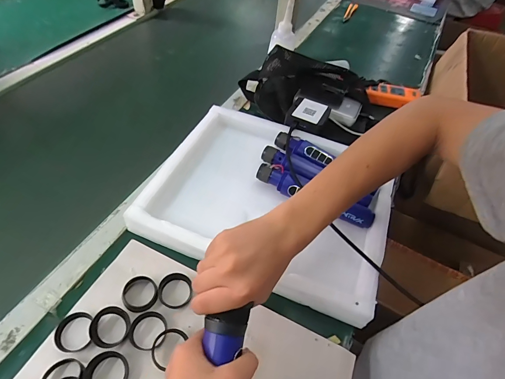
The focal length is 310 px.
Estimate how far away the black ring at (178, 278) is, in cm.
40.5
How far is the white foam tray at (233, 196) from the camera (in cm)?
49.5
